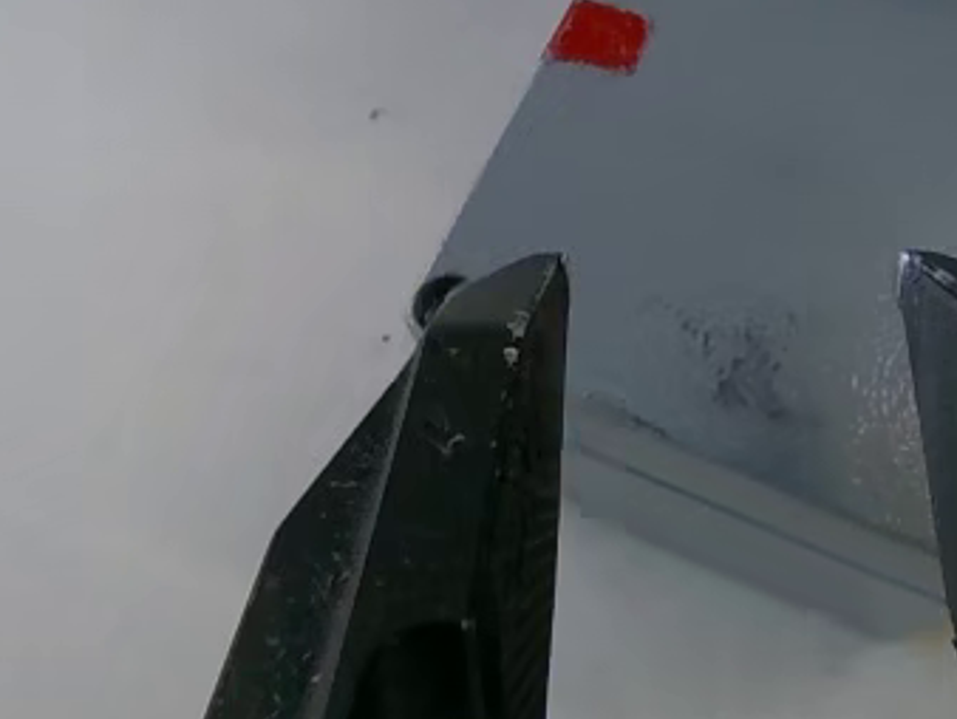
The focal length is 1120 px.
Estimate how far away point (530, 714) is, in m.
0.069
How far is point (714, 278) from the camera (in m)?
0.120
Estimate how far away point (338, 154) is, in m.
0.186
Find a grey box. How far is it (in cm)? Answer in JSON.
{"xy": [862, 89], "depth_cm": 13.2}
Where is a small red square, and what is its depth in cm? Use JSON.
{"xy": [604, 38], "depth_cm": 13.4}
